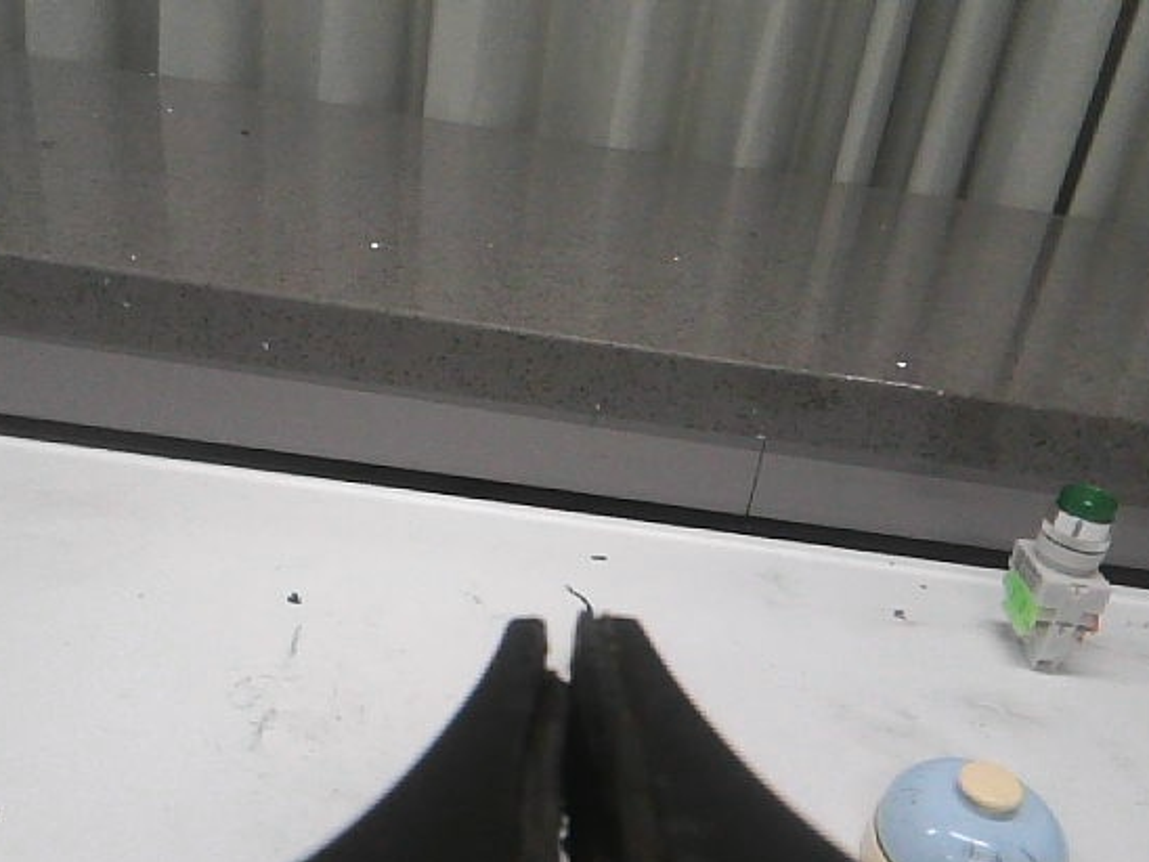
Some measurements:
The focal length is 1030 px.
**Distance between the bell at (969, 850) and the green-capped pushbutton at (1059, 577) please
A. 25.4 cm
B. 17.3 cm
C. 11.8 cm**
B. 17.3 cm

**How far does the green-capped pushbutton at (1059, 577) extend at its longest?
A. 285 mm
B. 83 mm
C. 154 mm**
B. 83 mm

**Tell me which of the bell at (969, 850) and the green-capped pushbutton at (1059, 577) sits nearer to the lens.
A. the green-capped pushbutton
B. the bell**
B. the bell

